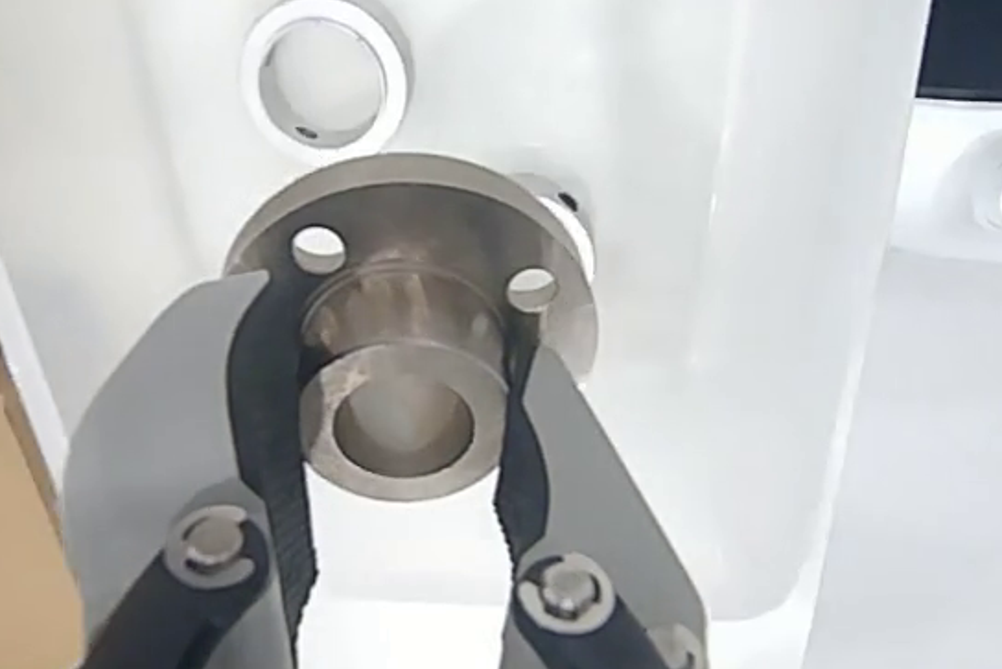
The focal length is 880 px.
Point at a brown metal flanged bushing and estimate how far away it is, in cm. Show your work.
Location: (420, 258)
Edges: (302, 365), (574, 252)
Size in pixels = sqrt((574 - 302)^2 + (365 - 252)^2) = 295 px
True size: about 4.0 cm
Depth = focal length * true size / size in pixels = 880 * 4.0 / 295 = 11.9 cm
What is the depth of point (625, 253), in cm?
27.7
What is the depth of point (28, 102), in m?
0.283
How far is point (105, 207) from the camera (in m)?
0.300
